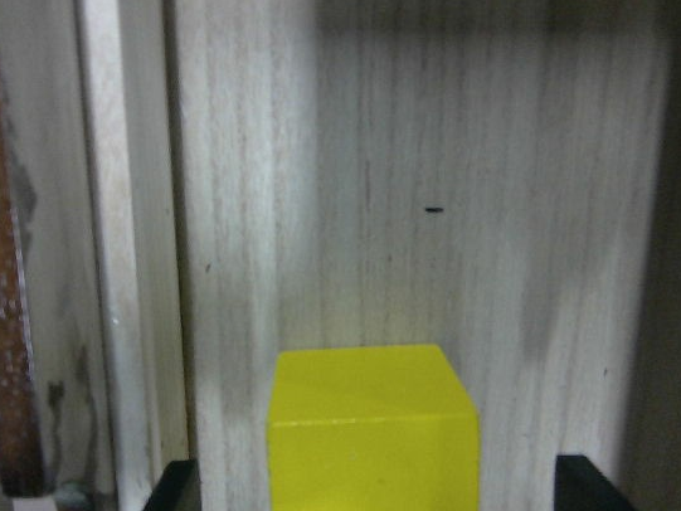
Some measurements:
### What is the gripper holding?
It isn't holding anything; its dark tips are apart.

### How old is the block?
Can't tell from the photo.

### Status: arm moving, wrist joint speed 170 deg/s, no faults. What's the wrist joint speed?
170 deg/s

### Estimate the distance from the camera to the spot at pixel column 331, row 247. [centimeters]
17 centimetres

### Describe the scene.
A yellow block sits on a pale, wood-grained surface with raised edges, like the inside of a drawer or box. A small dark mark is on the surface beyond it, and a glossy brown strip is at the left edge. Two dark gripper tips show at the bottom corners.

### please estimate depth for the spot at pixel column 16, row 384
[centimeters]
10 centimetres

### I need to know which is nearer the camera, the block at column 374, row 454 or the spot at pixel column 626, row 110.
the block at column 374, row 454

